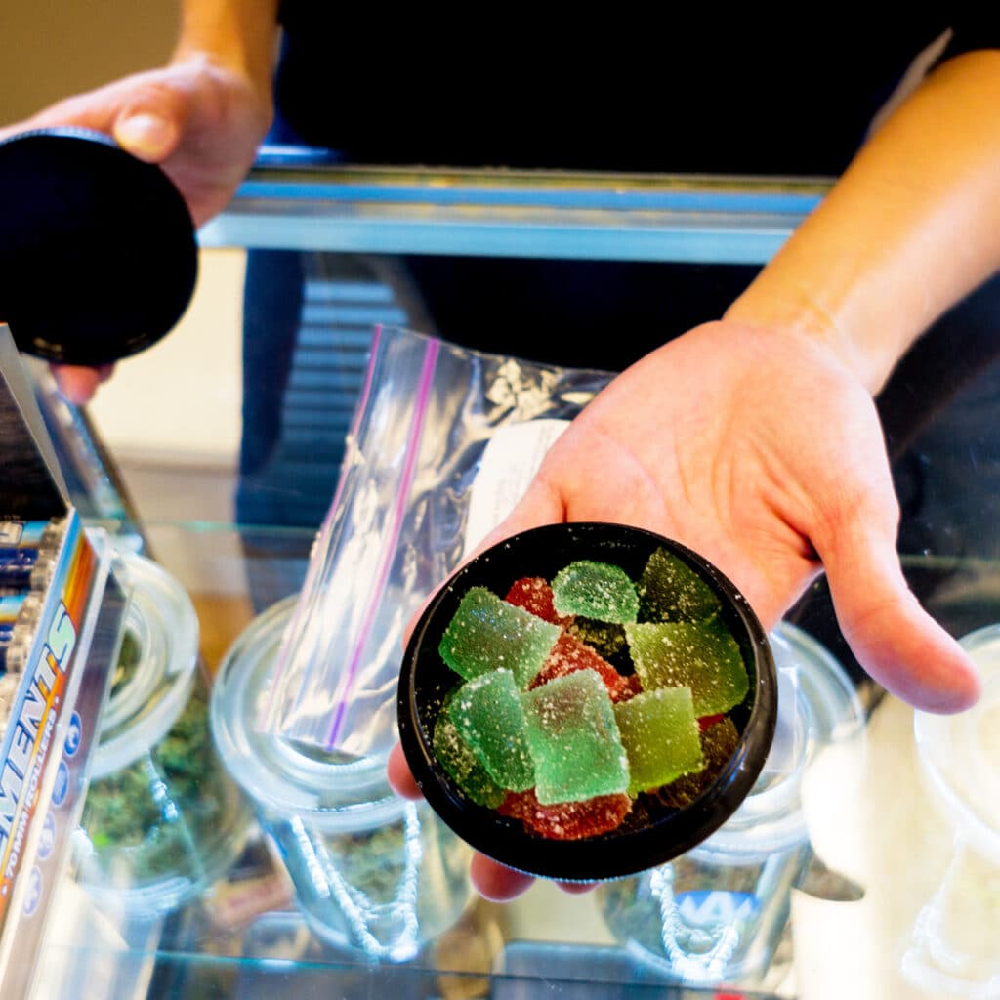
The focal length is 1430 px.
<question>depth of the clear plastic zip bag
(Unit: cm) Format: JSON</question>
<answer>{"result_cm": 47.3}</answer>
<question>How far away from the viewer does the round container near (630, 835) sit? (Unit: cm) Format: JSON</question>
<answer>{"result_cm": 34.2}</answer>
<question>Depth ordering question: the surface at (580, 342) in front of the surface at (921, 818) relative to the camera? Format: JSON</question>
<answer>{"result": false}</answer>
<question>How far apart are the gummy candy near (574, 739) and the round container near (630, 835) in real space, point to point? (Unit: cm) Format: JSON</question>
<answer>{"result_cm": 3.2}</answer>
